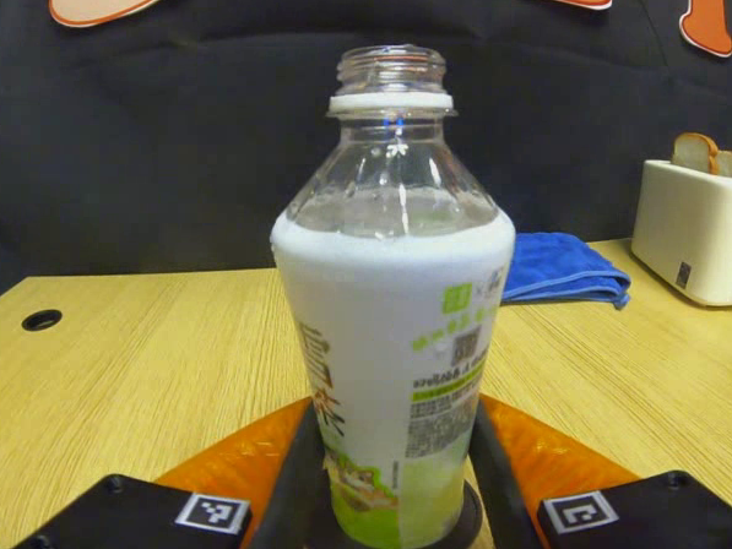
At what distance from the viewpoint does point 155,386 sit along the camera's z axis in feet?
0.966

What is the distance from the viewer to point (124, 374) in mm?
305

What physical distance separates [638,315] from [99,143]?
2.580ft

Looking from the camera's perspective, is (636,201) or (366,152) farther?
(636,201)

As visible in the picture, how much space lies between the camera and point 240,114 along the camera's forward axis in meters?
0.474

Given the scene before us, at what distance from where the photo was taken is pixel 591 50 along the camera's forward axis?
415 mm

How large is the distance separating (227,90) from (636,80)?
62.3 centimetres

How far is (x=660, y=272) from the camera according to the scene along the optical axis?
17.70 inches

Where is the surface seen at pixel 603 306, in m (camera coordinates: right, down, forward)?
(0.281, 0.050, 0.405)

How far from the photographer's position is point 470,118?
488 mm

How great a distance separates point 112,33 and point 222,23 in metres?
0.192

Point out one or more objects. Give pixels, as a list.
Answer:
- dark round coaster [454, 544]
- water bottle [395, 319]

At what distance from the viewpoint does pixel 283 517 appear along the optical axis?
0.271ft

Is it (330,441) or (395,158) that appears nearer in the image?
(395,158)

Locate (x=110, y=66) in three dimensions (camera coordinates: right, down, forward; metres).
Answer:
(-0.391, -0.334, 0.413)

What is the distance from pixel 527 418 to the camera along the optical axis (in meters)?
0.126

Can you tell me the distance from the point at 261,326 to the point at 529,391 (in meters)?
0.272

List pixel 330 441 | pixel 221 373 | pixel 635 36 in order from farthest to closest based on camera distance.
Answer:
pixel 635 36 > pixel 221 373 > pixel 330 441
